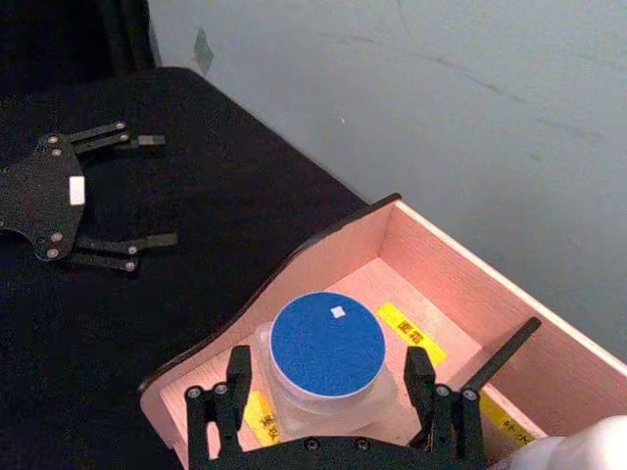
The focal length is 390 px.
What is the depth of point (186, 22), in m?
0.639
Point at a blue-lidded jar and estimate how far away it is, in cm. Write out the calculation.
Location: (327, 343)
Opposite edges: (277, 316), (377, 372)
Span in pixels = sqrt((377 - 277)**2 + (372 - 316)**2) = 115 px
Actual span ~ 4.9 cm
Depth = focal length * actual span / span in pixels = 390 * 4.9 / 115 = 16.6 cm
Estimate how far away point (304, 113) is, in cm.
49.6
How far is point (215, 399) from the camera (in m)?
0.133
